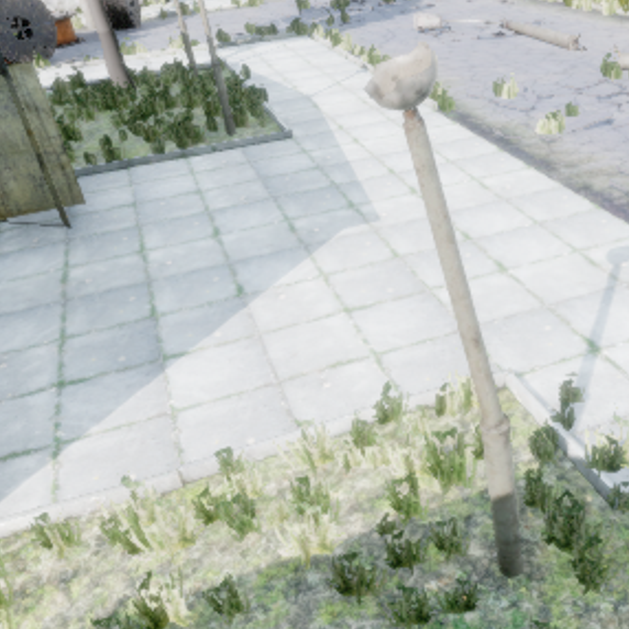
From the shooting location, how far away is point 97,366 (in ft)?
25.7

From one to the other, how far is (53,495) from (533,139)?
974cm

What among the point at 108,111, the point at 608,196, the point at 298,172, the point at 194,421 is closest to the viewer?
the point at 194,421

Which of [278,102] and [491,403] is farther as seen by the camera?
[278,102]

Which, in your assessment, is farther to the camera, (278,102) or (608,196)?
(278,102)

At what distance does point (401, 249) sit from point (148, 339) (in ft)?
10.8

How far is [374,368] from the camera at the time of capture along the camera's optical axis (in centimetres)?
693

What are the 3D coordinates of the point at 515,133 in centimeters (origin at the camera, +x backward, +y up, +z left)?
(-1265, 326, -370)

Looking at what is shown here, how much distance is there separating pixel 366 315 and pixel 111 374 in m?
2.69

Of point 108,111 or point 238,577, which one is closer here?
point 238,577

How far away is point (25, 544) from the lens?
18.7 ft

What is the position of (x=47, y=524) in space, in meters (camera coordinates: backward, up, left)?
(-5.33, -1.52, 1.85)

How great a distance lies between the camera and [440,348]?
23.1ft

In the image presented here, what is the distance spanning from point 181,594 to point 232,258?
554 centimetres

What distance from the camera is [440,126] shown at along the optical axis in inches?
538

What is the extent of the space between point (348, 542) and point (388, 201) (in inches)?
261

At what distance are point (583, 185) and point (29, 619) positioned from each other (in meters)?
8.80

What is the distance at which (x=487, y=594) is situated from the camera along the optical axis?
14.4 feet

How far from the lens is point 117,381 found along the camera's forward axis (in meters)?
7.51

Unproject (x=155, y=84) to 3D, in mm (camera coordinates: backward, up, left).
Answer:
(-19651, 5740, 3820)

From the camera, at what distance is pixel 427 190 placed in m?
3.12

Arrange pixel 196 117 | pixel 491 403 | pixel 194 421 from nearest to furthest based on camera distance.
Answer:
1. pixel 491 403
2. pixel 194 421
3. pixel 196 117

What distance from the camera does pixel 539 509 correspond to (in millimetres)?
4930
